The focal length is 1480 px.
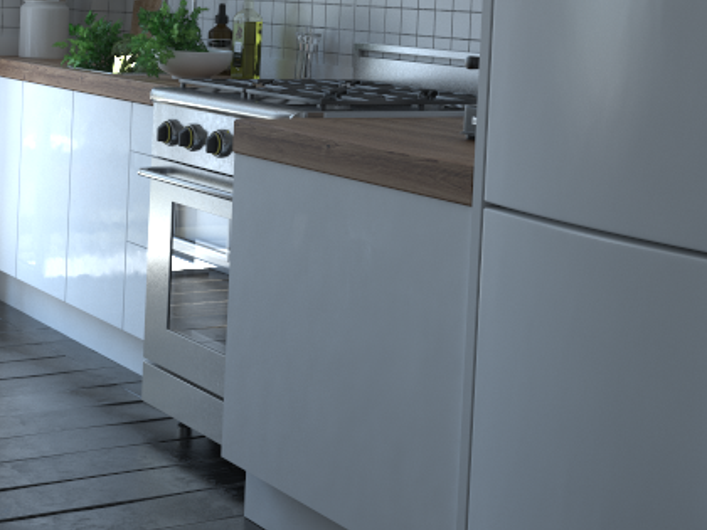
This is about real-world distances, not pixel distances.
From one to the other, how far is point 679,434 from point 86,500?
1602 mm

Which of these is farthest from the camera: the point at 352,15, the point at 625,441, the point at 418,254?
the point at 352,15

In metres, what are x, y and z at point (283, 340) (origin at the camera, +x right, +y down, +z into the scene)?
(-0.14, 0.15, 3.07)

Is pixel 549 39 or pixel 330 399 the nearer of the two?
pixel 549 39

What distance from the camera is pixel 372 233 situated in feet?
9.19

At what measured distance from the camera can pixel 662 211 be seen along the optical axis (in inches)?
86.5

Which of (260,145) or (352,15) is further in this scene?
(352,15)

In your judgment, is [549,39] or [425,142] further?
[425,142]

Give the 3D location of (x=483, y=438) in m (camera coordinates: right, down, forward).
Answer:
(0.21, 0.28, 2.58)

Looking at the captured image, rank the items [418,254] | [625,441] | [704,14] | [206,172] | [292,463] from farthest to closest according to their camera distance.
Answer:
[206,172] > [292,463] > [418,254] > [625,441] > [704,14]

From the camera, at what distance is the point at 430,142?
9.47ft

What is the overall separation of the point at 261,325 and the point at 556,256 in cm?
92

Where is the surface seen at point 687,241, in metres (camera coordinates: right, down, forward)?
(0.47, -0.04, 2.17)

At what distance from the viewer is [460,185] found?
258 cm

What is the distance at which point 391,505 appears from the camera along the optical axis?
2.82 m

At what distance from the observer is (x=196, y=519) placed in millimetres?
3341

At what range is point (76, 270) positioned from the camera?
4.62 metres

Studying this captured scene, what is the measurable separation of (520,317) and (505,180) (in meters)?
0.22

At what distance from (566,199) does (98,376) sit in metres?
2.37

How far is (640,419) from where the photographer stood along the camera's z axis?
227cm

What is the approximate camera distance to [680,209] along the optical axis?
2173 mm

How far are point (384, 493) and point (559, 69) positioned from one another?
91cm

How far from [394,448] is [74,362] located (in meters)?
1.97
